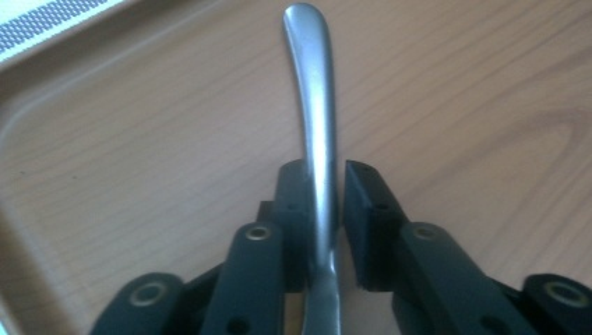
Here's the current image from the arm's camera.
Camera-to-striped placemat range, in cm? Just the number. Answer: not found
